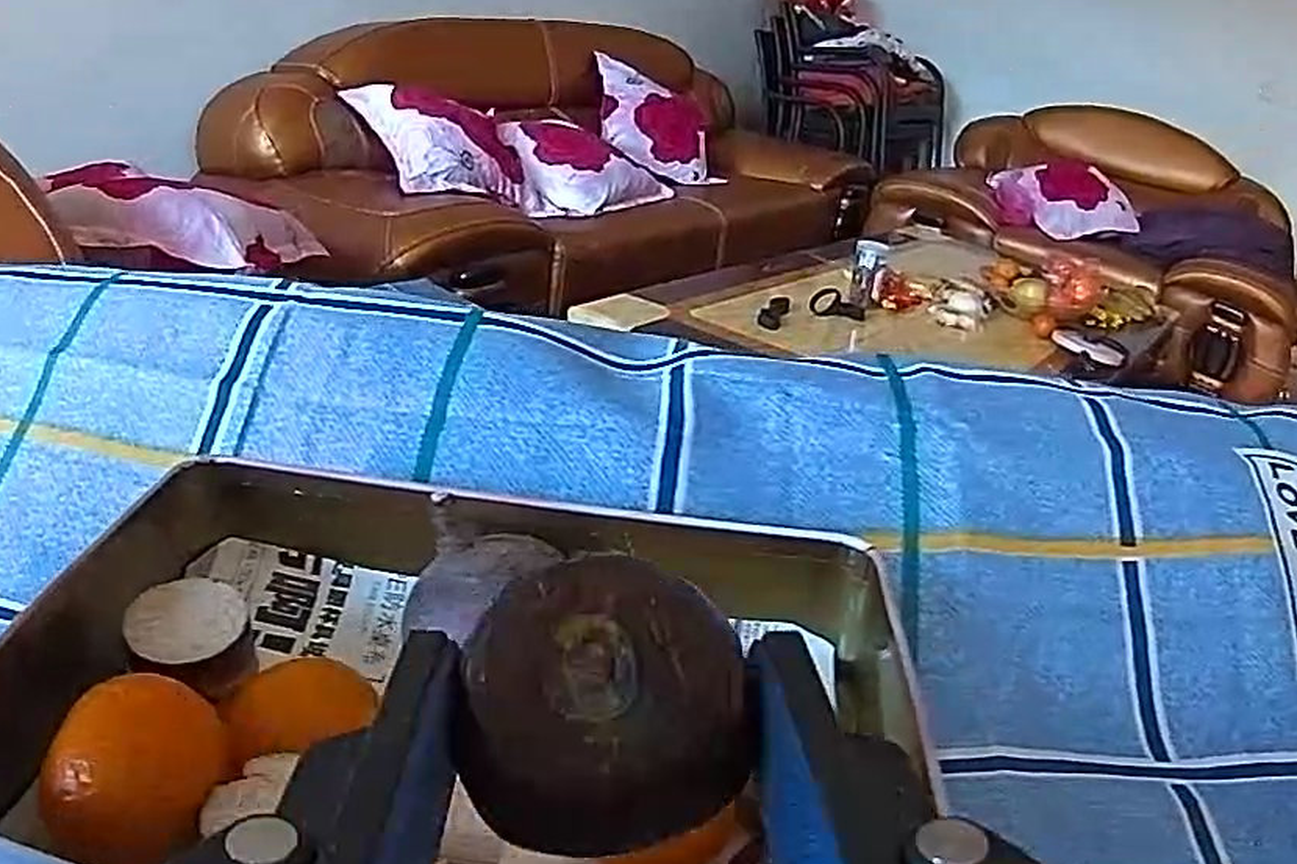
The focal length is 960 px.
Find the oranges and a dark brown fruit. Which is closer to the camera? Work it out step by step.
Oranges: pixel (133, 783), depth ≈ 16.0 cm
Dark brown fruit: pixel (602, 725), depth ≈ 10.4 cm
Compare the depths: 10.4 < 16.0
Answer: dark brown fruit
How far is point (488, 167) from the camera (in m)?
2.241
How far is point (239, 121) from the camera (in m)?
2.284
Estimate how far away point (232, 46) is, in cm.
238.5
